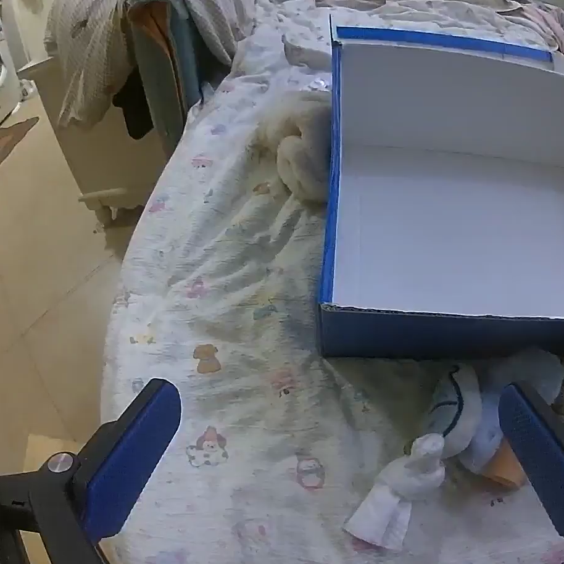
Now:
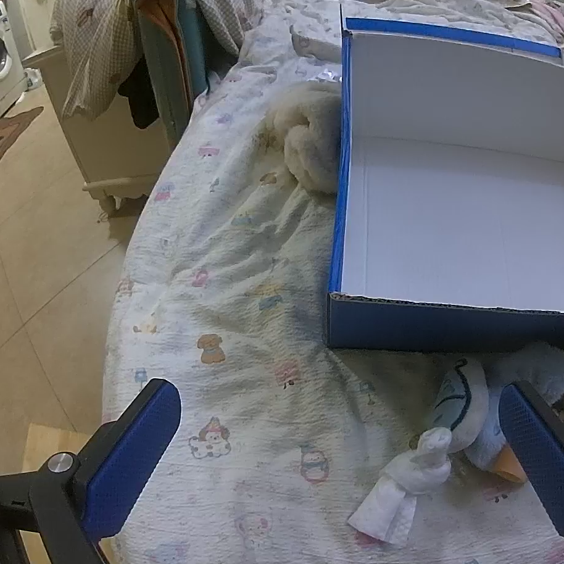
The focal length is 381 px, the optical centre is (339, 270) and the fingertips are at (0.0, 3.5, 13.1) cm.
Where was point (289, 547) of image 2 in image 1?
[287, 553]
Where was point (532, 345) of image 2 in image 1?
[525, 351]
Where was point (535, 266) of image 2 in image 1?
[528, 272]
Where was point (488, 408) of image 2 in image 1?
[481, 413]
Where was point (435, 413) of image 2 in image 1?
[429, 419]
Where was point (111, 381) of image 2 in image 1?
[109, 391]
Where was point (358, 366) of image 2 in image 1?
[352, 374]
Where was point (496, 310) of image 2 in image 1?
[486, 317]
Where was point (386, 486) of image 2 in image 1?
[381, 492]
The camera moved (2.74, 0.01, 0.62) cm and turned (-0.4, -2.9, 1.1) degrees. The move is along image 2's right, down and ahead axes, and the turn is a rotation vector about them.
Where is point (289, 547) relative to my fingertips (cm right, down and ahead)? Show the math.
In image 1: (287, 553)
Lens distortion: too large to triangulate
Estimated depth ~ 18.4 cm
Right of the camera ~ -3.0 cm
Down from the camera ~ 16.7 cm
From the fingertips = (right, down, depth) - fingertips = (-3.0, 16.7, 18.4) - (0.0, 3.5, 13.1) = (-3.0, 13.2, 5.3) cm
Would the fingertips close on that exact spot? no
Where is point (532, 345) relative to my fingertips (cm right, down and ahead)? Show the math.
In image 1: (525, 351)
Lens distortion: too large to triangulate
Estimated depth ~ 22.8 cm
Right of the camera ~ 12.9 cm
Down from the camera ~ 5.1 cm
From the fingertips = (right, down, depth) - fingertips = (12.9, 5.1, 22.8) - (0.0, 3.5, 13.1) = (12.9, 1.6, 9.7) cm
Would the fingertips close on that exact spot? no
